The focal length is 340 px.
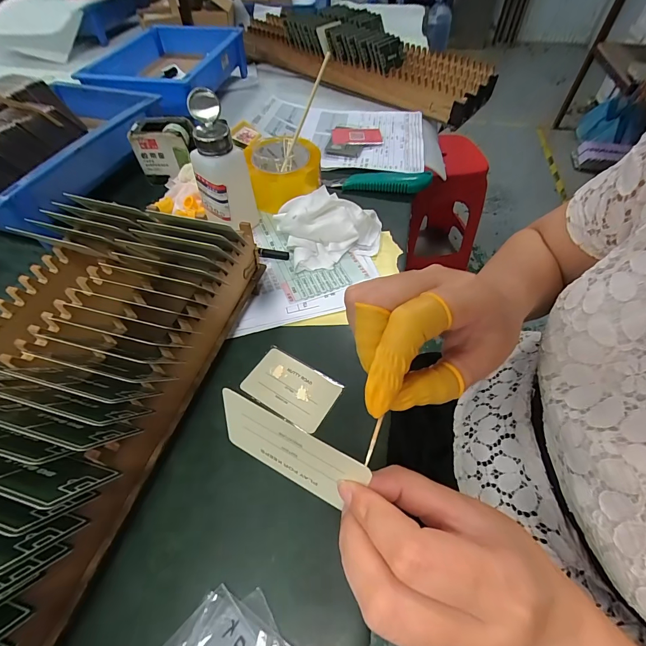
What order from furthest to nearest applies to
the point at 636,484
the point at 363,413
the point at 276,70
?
the point at 276,70, the point at 363,413, the point at 636,484

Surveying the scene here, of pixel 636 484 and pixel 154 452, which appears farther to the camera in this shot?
pixel 154 452

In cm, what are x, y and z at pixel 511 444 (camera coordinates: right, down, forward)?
(18.9, 12.1, 34.2)

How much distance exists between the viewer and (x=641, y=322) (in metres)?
0.212

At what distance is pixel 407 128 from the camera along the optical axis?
61.3 centimetres

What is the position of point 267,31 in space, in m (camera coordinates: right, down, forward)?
(-0.111, -0.584, 0.685)

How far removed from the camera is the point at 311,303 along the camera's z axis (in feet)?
1.267

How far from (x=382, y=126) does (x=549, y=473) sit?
58.2 cm

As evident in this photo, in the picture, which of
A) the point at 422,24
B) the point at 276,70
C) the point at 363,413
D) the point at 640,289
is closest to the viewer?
the point at 640,289

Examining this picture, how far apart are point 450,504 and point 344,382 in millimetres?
166

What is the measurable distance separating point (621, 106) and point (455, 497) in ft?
8.476

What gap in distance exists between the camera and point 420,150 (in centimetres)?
57.0

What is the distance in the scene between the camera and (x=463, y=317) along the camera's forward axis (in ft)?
0.554

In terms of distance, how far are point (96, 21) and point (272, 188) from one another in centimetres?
84.3

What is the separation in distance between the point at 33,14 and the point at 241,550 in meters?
1.219

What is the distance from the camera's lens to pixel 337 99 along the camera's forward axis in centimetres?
68.6

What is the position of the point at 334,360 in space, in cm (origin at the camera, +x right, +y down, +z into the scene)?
(1.1, 3.7, 34.2)

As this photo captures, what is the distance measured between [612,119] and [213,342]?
2.497m

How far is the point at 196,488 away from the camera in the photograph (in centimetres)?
27.6

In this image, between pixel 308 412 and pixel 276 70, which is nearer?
pixel 308 412

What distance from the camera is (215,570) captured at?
0.793ft

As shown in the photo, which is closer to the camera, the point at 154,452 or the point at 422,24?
the point at 154,452

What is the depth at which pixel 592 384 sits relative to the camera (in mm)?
239
